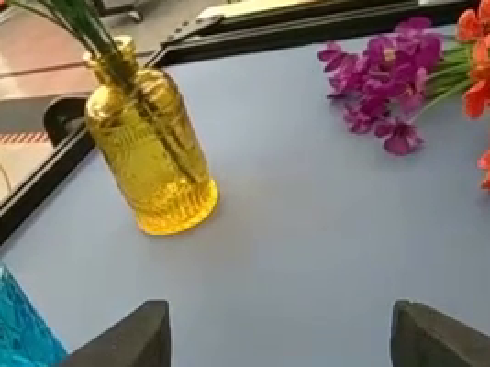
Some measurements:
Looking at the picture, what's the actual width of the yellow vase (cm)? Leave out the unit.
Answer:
5.9
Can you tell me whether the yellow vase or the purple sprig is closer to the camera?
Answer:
yellow vase
